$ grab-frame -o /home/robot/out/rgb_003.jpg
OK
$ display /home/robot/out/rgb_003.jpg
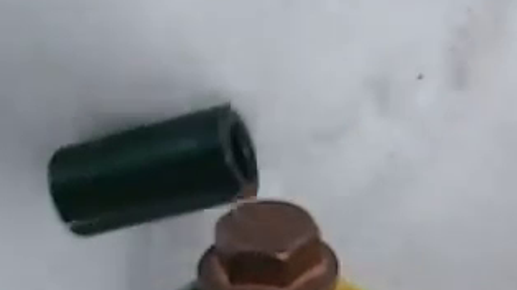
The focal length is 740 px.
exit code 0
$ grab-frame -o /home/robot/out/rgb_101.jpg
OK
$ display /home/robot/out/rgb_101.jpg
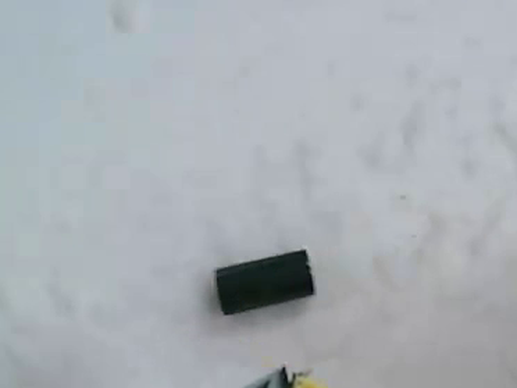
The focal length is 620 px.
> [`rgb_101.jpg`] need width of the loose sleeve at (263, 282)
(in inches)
About 0.8in, judging by the image.
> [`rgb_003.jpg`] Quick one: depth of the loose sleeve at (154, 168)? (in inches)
Approximately 5.3in.
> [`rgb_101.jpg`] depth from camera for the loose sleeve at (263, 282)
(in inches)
Estimated at 9.9in.
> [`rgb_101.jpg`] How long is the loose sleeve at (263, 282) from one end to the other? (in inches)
It's about 1.6in long.
